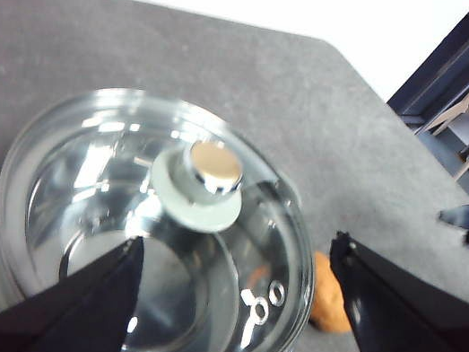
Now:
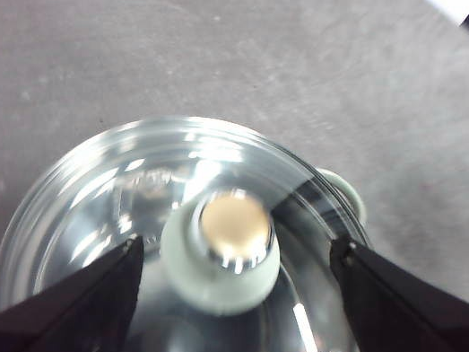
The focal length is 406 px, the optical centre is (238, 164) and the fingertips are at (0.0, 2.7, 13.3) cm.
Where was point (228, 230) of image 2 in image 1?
[210, 164]
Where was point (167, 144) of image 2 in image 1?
[154, 119]
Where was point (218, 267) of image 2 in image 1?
[198, 189]
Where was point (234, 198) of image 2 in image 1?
[216, 146]
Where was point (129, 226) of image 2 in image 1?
[108, 187]
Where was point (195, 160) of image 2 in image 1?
[175, 140]
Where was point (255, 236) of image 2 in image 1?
[228, 173]
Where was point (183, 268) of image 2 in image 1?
[166, 193]
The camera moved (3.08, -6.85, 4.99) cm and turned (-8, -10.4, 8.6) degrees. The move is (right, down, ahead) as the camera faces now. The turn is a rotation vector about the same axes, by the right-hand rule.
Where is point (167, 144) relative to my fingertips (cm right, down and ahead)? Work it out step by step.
In image 1: (154, 119)
Lens distortion: small
Corrected for the turn = (154, 119) rotated by (8, 10.4, -8.6) degrees = (218, 70)
Disparity in y = 70 − 144 = -74 px
Pixels from centre = 70 − 164 = -94 px
Depth = (focal length × move down − pixels from centre × move ahead) / disparity = (406 × (-6.85) − (-94) × 4.99) / (-74) = (-2781.1 − (-469.06)) / (-74) = -2312.04 / (-74) = 31.2 cm
Right of the camera = (x − centre x) × depth / focal length = (167 − 238) × 31.2 / 406 = -5.5 cm
Down from the camera = (y − centre y) × depth / focal length = (144 − 164) × 31.2 / 406 = -1.5 cm
Offset = (right, down, depth) − fingertips = (-5.5, -1.5, 31.2) − (0.0, 2.7, 13.3) = (-5.5, -4.2, 17.9) cm
If I closed now, would that point be between the fingertips? no
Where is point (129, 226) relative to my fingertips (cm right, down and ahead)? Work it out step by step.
In image 1: (108, 187)
Lens distortion: small
Corrected for the turn = (108, 187) rotated by (8, 10.4, -8.6) degrees = (186, 144)
Disparity in y = 144 − 226 = -82 px
Pixels from centre = 144 − 164 = -20 px
Depth = (focal length × move down − pixels from centre × move ahead) / disparity = (406 × (-6.85) − (-20) × 4.99) / (-82) = (-2781.1 − (-99.8)) / (-82) = -2681.3 / (-82) = 32.7 cm
Right of the camera = (x − centre x) × depth / focal length = (129 − 238) × 32.7 / 406 = -8.8 cm
Down from the camera = (y − centre y) × depth / focal length = (226 − 164) × 32.7 / 406 = 5.0 cm
Offset = (right, down, depth) − fingertips = (-8.8, 5.0, 32.7) − (0.0, 2.7, 13.3) = (-8.8, 2.3, 19.4) cm
If I closed now, would that point be between the fingertips? no
